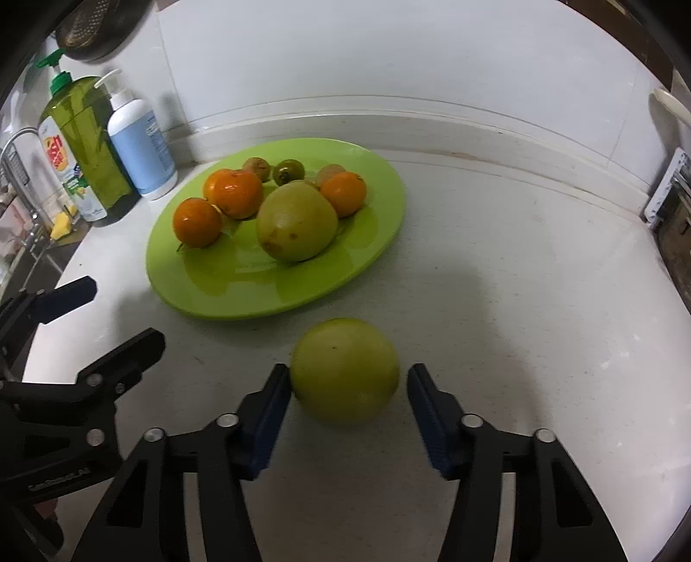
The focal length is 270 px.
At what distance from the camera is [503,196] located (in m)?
0.221

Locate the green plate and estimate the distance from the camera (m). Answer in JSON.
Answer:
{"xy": [380, 242], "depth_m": 0.162}

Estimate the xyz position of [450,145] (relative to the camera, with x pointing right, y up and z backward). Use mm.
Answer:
(115, 173, -253)

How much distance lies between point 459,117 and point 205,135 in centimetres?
30.8

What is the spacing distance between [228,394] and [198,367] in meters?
0.029

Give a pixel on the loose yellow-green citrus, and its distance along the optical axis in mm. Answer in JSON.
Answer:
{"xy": [344, 371], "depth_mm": 98}

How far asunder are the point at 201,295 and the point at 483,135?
316mm

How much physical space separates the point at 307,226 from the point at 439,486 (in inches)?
6.12

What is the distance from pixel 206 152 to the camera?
0.925 ft

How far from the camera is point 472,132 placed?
232 mm

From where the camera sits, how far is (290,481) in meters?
0.108

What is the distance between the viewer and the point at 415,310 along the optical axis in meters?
0.158

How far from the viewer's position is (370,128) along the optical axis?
252 mm

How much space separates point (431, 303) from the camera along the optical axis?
0.160 m

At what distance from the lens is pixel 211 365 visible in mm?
143

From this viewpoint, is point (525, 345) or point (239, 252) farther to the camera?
point (239, 252)

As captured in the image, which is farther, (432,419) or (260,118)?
(260,118)

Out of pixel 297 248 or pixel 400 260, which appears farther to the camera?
pixel 400 260

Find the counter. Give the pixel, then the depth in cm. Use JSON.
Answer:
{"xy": [518, 303], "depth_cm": 15.7}

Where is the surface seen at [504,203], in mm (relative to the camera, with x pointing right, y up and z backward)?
(150, 90, -215)
